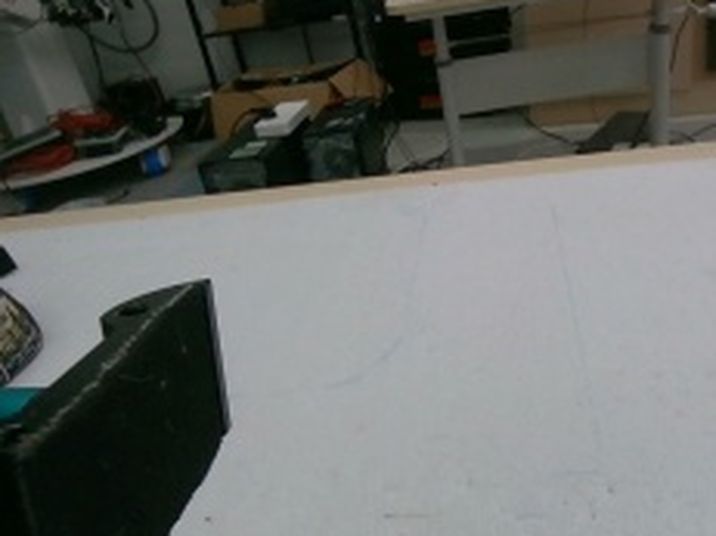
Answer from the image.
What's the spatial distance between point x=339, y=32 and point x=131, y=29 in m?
1.038 m
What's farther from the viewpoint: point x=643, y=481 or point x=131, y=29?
point x=131, y=29
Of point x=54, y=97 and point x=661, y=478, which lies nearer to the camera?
point x=661, y=478
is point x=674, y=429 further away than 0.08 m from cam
yes
